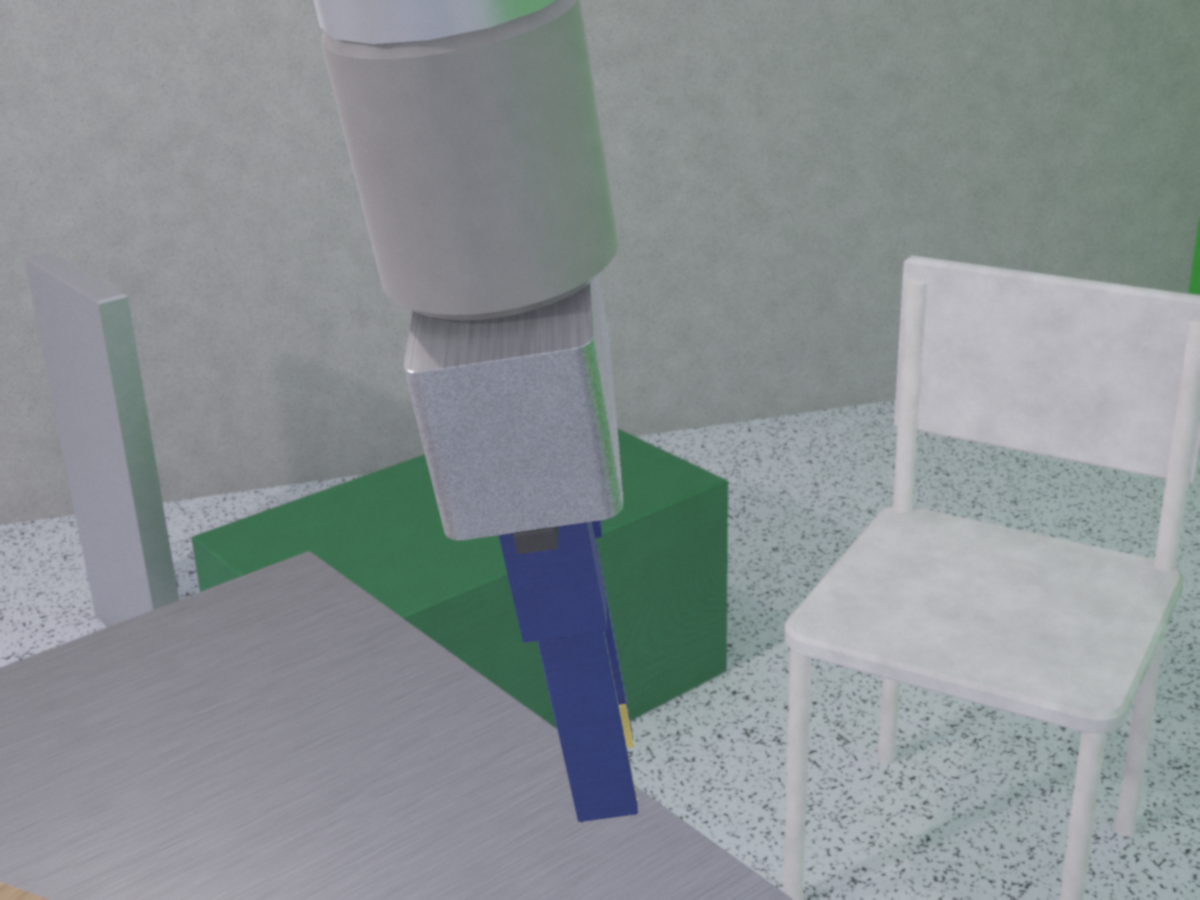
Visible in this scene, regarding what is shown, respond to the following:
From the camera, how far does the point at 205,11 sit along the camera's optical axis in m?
3.00

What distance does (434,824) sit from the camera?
0.91 meters

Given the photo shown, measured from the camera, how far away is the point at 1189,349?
1970mm

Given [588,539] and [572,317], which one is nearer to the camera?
[572,317]

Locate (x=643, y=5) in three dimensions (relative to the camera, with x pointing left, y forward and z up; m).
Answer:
(-0.092, 3.221, 0.938)

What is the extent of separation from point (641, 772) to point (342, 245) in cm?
138.9

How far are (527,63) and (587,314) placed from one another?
2.23 inches

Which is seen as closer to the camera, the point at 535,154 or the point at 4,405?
the point at 535,154

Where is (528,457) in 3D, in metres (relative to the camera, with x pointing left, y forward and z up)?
(0.016, 0.343, -0.002)

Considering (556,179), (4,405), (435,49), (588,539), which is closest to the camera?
(435,49)

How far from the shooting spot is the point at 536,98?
32.4cm

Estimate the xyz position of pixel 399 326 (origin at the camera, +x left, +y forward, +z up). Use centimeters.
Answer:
(44.3, 337.3, 27.3)

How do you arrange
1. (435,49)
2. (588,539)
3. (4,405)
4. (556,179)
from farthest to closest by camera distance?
(4,405)
(588,539)
(556,179)
(435,49)

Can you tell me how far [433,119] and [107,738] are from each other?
782 millimetres

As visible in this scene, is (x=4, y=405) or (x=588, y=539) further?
(x=4, y=405)

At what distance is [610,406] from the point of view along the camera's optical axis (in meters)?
0.37

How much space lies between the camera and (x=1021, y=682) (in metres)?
1.87

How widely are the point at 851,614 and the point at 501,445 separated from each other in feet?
5.69

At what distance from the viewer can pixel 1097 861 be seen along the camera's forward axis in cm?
225.2

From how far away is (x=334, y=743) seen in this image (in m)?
0.99

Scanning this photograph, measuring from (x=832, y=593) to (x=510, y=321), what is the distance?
1.78m

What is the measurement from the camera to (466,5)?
1.017 ft

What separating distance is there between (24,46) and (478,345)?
2918 millimetres
